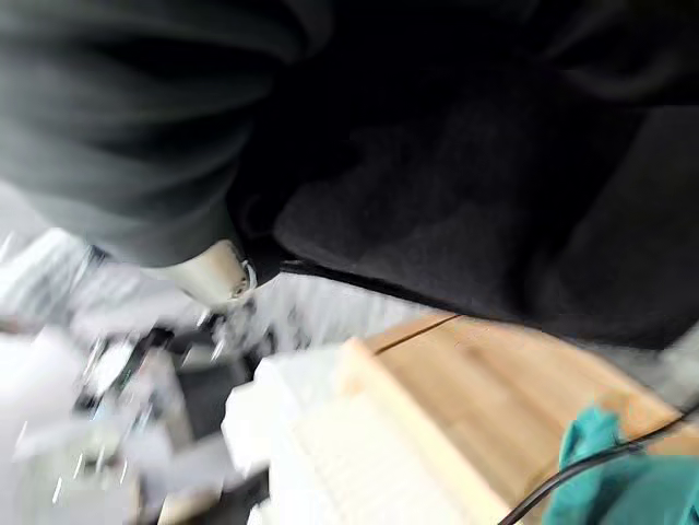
The straight-line distance between the surface at x=684, y=113 and the surface at x=198, y=295 is 17 cm.
The straight-line distance between the surface at x=276, y=258 and the surface at x=55, y=162 is 6 cm.
The straight-line distance between the surface at x=273, y=81 and the surface at x=224, y=238 is 5 cm.
